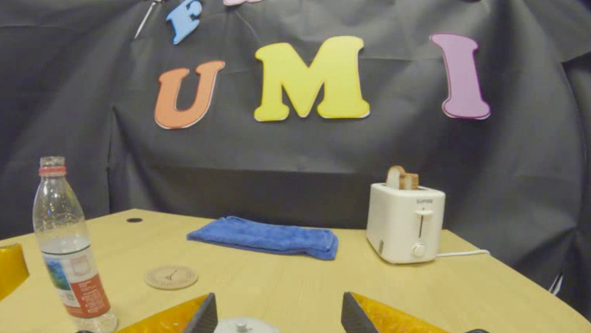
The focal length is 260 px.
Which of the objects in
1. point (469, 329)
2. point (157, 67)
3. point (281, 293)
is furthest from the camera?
point (157, 67)

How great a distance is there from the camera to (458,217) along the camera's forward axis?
2.002 ft

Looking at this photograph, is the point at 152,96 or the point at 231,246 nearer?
the point at 231,246

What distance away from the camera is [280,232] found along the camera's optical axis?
2.009 ft

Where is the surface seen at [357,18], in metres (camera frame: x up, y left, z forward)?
(0.575, -0.217, 0.699)

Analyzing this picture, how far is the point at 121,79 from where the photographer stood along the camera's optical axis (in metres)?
0.951

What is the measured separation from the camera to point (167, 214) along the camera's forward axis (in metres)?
0.809

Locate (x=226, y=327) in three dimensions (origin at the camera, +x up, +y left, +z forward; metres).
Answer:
(-0.141, 0.053, 0.154)

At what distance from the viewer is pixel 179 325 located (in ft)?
0.292

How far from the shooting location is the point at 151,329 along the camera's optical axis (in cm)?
7.9

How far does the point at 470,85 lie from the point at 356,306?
2.335ft

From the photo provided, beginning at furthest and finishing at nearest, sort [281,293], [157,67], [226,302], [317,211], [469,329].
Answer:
[157,67] > [317,211] > [281,293] > [226,302] > [469,329]

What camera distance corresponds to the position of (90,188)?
0.807 metres

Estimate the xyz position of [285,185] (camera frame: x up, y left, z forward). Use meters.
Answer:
(-0.065, 0.029, 0.747)

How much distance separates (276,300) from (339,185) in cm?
44.8

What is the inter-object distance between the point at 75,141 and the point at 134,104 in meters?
0.328

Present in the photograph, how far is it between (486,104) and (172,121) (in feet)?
3.463

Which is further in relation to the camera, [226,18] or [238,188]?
[226,18]

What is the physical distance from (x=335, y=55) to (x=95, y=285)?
0.829 metres

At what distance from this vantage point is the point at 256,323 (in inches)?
6.48

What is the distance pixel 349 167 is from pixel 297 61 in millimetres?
419

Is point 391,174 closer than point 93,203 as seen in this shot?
Yes

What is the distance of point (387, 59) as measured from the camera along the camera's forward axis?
65.4 centimetres
